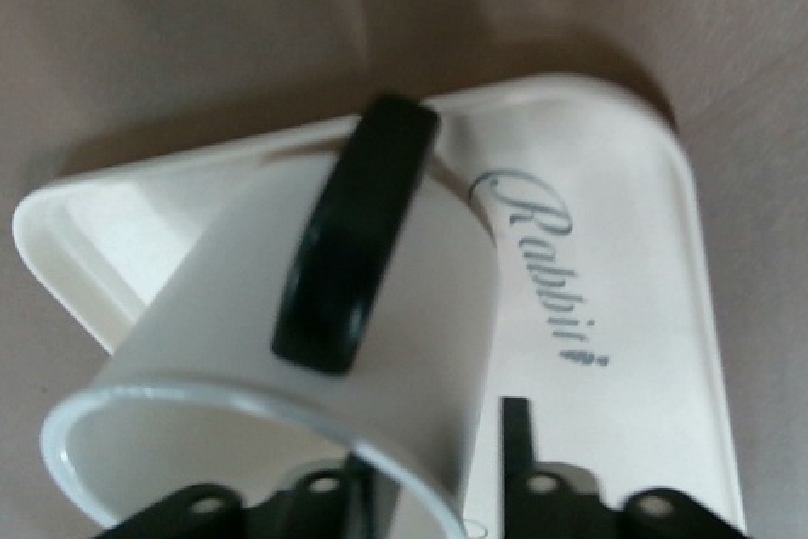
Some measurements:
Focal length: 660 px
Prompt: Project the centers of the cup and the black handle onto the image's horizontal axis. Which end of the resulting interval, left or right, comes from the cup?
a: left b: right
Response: a

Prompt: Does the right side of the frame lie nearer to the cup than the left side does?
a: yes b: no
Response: b

